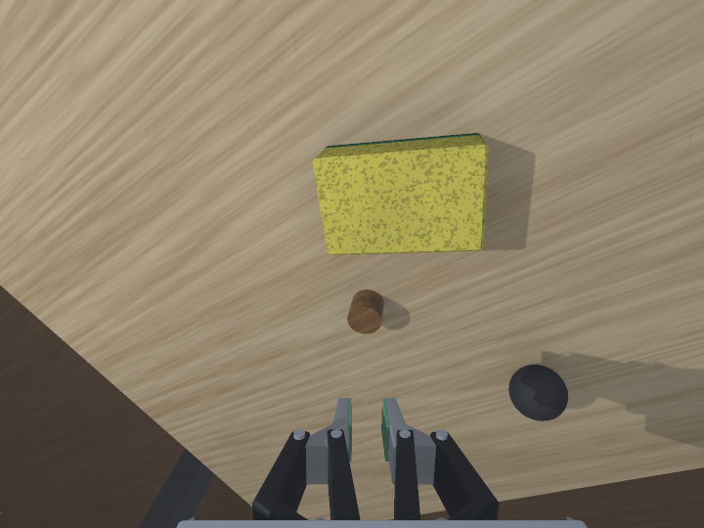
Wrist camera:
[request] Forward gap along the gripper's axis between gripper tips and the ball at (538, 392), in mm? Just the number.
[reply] 90
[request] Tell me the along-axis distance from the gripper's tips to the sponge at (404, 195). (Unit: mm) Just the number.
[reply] 65
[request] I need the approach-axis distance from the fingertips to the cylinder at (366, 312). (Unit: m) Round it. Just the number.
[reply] 0.11
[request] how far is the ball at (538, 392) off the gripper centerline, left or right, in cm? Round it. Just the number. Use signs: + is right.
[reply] +13
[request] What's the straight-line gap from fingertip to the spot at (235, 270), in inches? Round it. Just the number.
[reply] 7
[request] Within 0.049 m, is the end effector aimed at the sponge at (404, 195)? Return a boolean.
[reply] False
